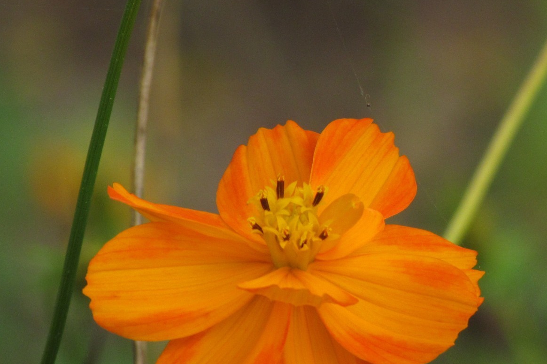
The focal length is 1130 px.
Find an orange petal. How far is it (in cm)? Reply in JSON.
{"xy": [168, 280], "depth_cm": 15.8}
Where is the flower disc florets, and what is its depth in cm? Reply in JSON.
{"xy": [300, 221], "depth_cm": 16.7}
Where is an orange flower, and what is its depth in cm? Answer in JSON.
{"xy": [288, 286], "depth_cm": 15.4}
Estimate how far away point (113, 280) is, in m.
0.15
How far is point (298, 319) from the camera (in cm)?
15.9
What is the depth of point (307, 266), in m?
0.17
